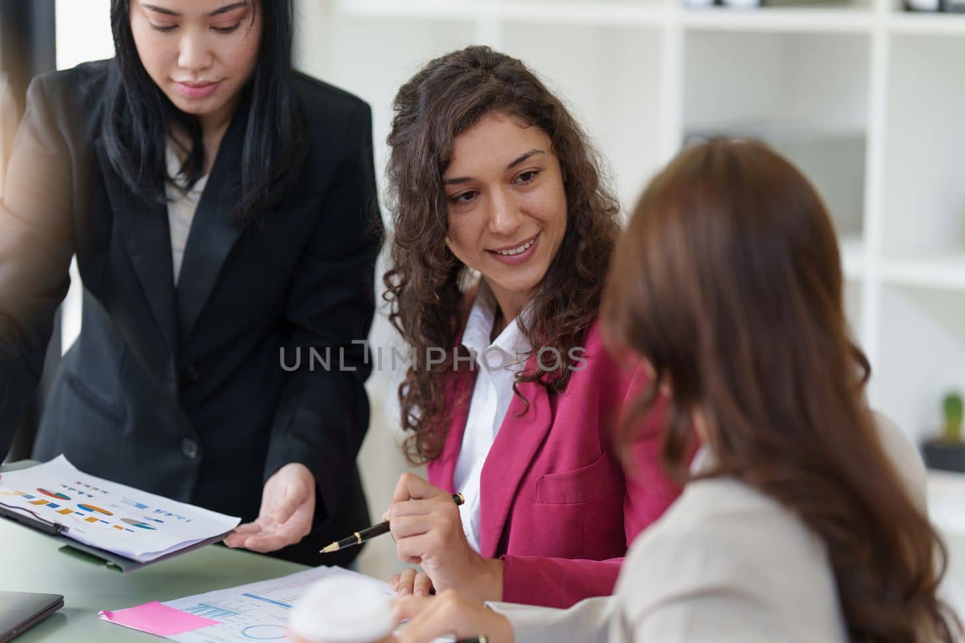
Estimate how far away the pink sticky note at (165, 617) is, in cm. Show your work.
Edge pixels: (99, 614), (216, 623)
Actual size ~ 10.3 cm
Size in pixels = sqrt((216 - 99)**2 + (623 - 614)**2) = 117 px
Focal length ~ 2750 px
Depth = focal length * actual size / size in pixels = 2750 * 10.3 / 117 = 242.1 cm
